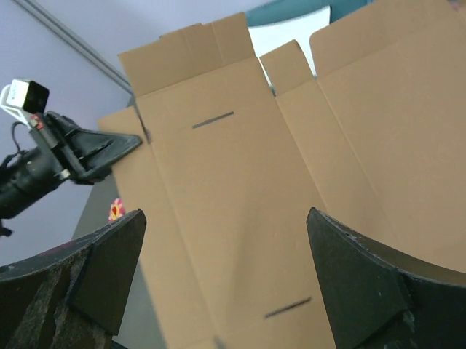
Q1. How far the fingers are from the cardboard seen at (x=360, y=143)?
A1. Measured from the fingertips, the cardboard seen at (x=360, y=143) is 0.267 m away.

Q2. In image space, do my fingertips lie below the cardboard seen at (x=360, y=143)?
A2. Yes.

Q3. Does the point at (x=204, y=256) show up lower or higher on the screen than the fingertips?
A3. In the photo, the point at (x=204, y=256) appears lower than the fingertips.

